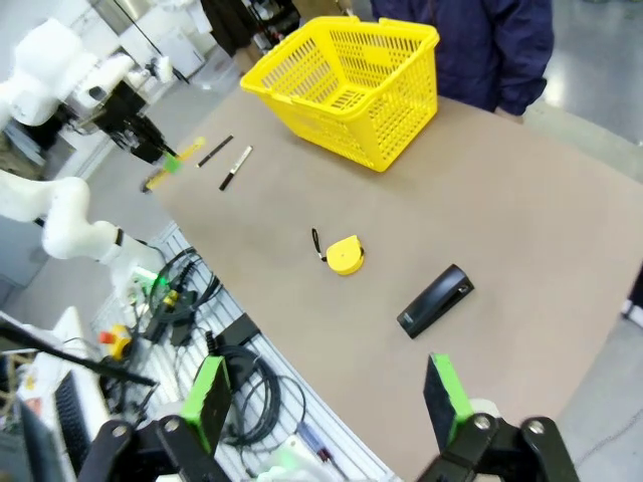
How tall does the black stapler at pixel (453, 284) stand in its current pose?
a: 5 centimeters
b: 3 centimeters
a
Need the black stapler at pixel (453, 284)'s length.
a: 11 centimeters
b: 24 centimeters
a
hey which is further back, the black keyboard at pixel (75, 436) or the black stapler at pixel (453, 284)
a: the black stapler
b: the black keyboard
b
